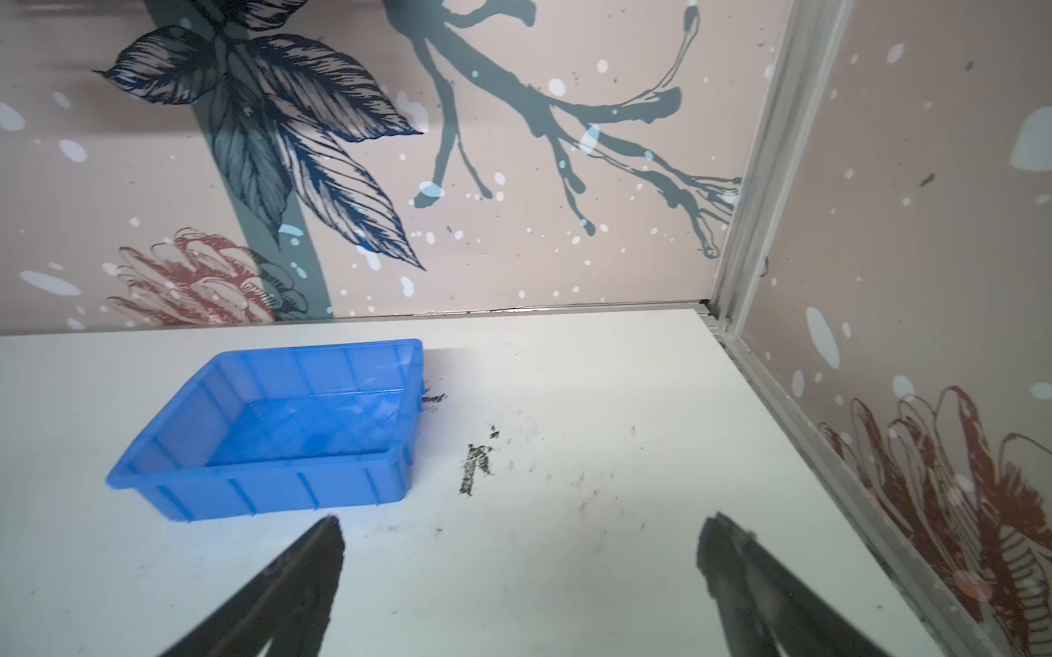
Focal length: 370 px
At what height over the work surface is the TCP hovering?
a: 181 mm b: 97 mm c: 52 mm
a
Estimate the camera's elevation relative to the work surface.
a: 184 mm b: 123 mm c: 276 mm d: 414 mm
c
